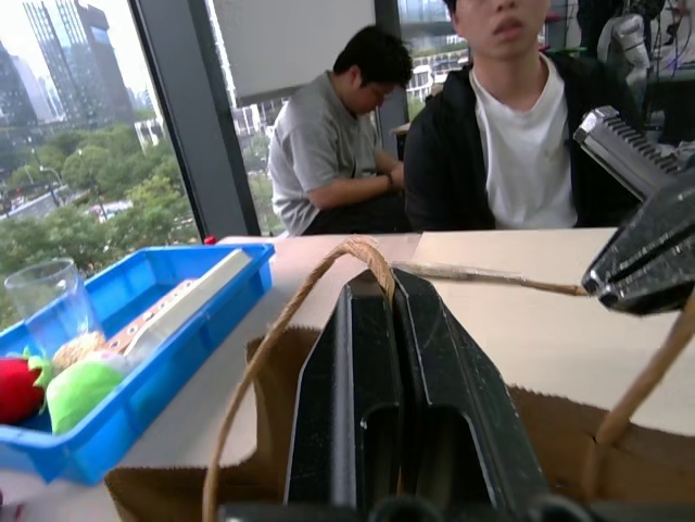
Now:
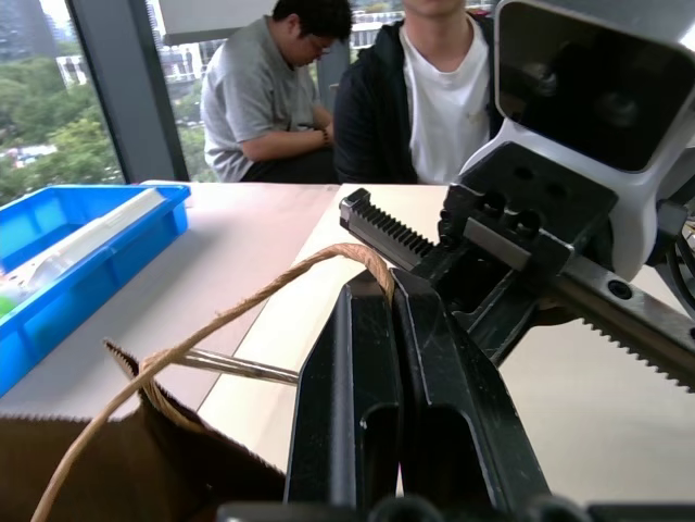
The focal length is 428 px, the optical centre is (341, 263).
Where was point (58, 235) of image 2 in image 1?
[149, 297]
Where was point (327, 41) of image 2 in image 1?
[388, 88]
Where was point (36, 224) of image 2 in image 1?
[129, 287]
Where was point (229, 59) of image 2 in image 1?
[295, 114]
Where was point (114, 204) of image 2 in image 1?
[203, 266]
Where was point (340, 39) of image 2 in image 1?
[400, 84]
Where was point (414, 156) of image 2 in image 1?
[490, 197]
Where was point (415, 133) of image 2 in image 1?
[490, 175]
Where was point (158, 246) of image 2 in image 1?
[246, 306]
